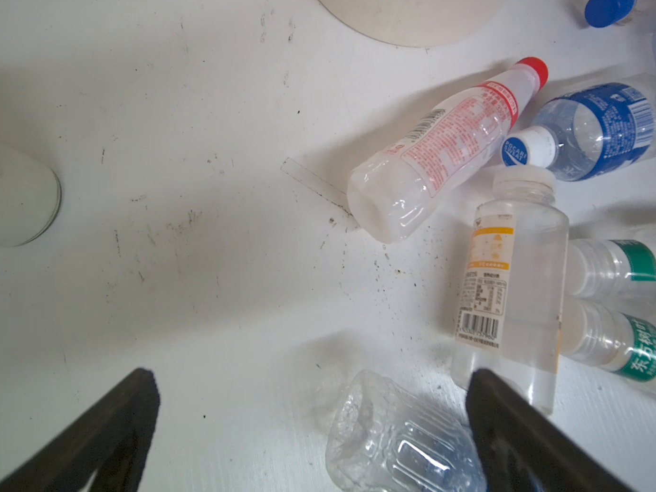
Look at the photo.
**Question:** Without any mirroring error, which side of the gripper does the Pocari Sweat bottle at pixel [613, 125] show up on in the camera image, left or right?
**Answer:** right

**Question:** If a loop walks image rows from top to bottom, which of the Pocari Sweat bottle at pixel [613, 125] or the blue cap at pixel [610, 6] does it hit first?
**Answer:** the blue cap

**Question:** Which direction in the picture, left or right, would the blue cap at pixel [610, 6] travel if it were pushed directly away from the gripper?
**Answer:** right

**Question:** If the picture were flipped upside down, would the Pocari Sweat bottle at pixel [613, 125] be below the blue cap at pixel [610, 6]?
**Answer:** no

